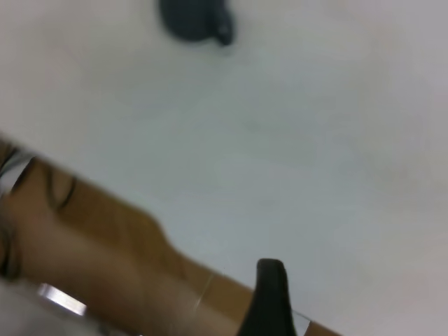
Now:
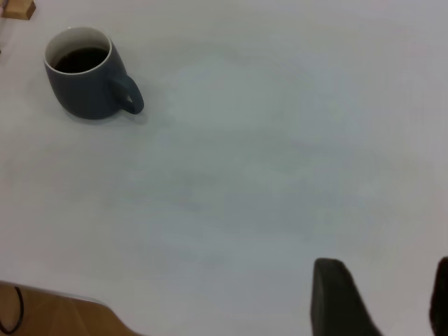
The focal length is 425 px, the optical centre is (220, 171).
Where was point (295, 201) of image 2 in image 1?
[350, 180]
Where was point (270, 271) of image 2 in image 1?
[308, 239]
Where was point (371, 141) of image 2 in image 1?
[445, 138]
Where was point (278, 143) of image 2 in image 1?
[350, 118]
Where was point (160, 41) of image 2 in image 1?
out of view
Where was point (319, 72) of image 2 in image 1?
[413, 53]
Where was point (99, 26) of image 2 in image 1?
out of view
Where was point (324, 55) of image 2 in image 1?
[424, 35]
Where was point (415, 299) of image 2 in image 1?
[437, 300]
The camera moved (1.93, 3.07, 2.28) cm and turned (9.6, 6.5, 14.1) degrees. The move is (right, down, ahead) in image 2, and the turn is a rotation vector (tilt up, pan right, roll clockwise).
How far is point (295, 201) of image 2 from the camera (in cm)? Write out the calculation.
Match in image 1: (350, 180)
Lens distortion: small
With the camera's turn undone = (350, 180) rotated by (-9.6, -6.5, -14.1) degrees = (307, 224)
Parallax in y = 224 − 201 = 23 px
Pixels from centre = 224 − 171 = 53 px
Depth = (focal length × move down − pixels from centre × move ahead) ÷ parallax = (425 × 3.07 − 53 × 2.28) ÷ 23 = (1304.75 − 120.84) ÷ 23 = 1183.91 ÷ 23 = 51.5 cm
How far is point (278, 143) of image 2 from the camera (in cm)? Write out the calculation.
Match in image 1: (350, 118)
Lens distortion: small
With the camera's turn undone = (350, 118) rotated by (-9.6, -6.5, -14.1) degrees = (290, 166)
Parallax in y = 166 − 143 = 23 px
Pixels from centre = 166 − 171 = -5 px
Depth = (focal length × move down − pixels from centre × move ahead) ÷ parallax = (425 × 3.07 − (-5) × 2.28) ÷ 23 = (1304.75 − (-11.4)) ÷ 23 = 1316.15 ÷ 23 = 57.2 cm
